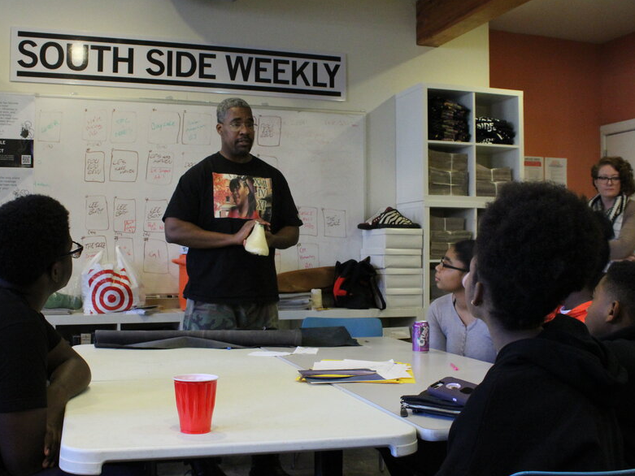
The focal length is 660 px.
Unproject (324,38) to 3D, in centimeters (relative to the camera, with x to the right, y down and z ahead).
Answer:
(4, -139, 462)

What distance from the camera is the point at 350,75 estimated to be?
4672 mm

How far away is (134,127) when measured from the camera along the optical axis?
4.15 m

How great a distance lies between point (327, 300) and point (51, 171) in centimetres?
192

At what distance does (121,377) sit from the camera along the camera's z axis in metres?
1.84

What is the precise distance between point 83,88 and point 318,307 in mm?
2004

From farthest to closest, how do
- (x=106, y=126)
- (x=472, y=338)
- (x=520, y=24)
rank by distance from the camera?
1. (x=520, y=24)
2. (x=106, y=126)
3. (x=472, y=338)

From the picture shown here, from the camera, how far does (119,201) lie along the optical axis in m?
4.11

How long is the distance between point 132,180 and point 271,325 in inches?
69.1

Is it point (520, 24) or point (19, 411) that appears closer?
point (19, 411)

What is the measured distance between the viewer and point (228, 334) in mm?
2494

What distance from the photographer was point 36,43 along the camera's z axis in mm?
4006

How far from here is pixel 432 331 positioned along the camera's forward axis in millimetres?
2646

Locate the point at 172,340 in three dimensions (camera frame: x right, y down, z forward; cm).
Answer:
(-53, 37, 239)

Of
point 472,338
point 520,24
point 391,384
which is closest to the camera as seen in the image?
point 391,384

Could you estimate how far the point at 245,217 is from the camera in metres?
2.87

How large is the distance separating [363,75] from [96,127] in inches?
73.6

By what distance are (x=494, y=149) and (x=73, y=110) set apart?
9.24 feet

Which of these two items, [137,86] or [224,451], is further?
[137,86]

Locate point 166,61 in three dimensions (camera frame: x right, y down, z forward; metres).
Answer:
(-0.97, -1.14, 4.23)

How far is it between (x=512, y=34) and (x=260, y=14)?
92.4 inches

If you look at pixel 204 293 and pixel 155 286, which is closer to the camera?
pixel 204 293

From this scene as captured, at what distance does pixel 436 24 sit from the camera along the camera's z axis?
15.0ft
